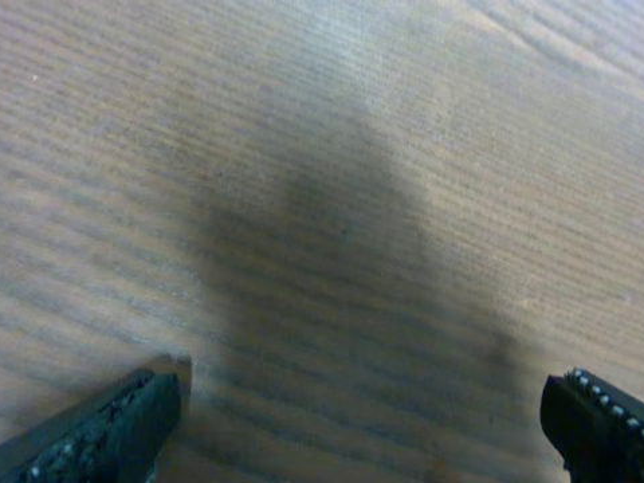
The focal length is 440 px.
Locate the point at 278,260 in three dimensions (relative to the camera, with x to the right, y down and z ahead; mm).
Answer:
(-12, 5, 123)

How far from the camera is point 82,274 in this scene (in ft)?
0.367

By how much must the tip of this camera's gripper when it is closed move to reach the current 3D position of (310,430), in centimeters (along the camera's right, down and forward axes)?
(-1.1, 1.3, 1.3)

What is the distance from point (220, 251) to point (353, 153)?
0.175 ft

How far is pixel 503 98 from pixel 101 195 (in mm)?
146

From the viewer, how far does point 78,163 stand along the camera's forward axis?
122 millimetres

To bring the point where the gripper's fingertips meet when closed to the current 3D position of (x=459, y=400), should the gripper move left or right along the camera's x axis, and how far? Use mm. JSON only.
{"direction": "right", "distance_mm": 30}

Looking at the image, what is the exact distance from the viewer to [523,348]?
0.128 m

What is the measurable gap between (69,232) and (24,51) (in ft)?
0.192

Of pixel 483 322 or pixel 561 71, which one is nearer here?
pixel 483 322

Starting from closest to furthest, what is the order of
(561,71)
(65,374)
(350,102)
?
(65,374)
(350,102)
(561,71)

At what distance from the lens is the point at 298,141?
139 millimetres

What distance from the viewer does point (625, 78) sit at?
0.632ft

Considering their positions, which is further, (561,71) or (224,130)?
(561,71)

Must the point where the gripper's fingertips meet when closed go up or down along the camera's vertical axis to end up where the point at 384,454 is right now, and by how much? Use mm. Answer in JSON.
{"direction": "down", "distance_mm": 20}

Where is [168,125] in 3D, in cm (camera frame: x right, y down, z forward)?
(-4.5, -3.4, 13.2)

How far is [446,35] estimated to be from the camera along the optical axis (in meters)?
0.175

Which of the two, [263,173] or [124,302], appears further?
[263,173]

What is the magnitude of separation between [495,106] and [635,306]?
90mm

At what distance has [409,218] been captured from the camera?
138 mm

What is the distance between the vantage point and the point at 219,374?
10.9 centimetres

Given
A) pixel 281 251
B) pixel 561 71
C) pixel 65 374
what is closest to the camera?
pixel 65 374

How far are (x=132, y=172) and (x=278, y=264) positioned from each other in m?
0.047

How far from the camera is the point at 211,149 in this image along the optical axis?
0.132 m

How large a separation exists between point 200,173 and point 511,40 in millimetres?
147

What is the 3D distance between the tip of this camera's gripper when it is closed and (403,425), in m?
0.027

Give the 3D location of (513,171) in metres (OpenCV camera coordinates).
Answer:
(0.070, -0.026, 0.154)
